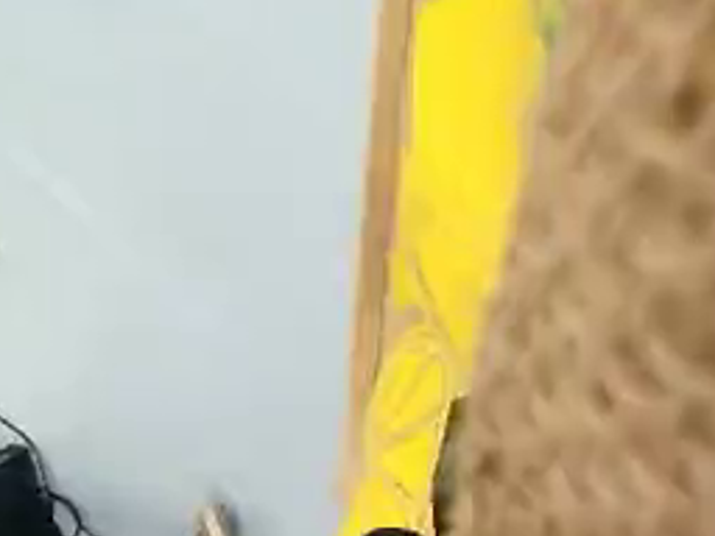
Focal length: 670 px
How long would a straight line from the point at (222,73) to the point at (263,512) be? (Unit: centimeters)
85 centimetres
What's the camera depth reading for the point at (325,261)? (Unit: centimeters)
124 centimetres
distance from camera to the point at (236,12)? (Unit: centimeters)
120 centimetres
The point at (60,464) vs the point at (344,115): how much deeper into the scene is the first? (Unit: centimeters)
54 centimetres
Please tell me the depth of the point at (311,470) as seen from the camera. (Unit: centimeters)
135 centimetres
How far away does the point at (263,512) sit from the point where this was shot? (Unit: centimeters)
144 centimetres
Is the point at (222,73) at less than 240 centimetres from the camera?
Yes
